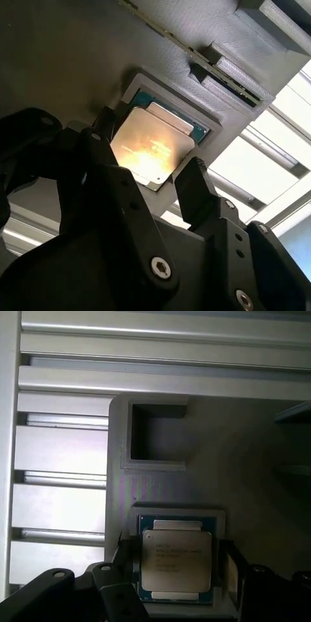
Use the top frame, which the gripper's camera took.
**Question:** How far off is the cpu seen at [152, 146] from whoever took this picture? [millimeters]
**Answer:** 149 millimeters

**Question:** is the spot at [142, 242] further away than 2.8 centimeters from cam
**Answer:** Yes

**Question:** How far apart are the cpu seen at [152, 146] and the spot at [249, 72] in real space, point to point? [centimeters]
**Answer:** 6.6 centimeters

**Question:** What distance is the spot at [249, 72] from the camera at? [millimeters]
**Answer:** 140 millimeters

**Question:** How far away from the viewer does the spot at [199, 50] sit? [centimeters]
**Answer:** 13.3 centimeters

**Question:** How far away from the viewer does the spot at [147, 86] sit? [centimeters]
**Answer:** 13.2 centimeters

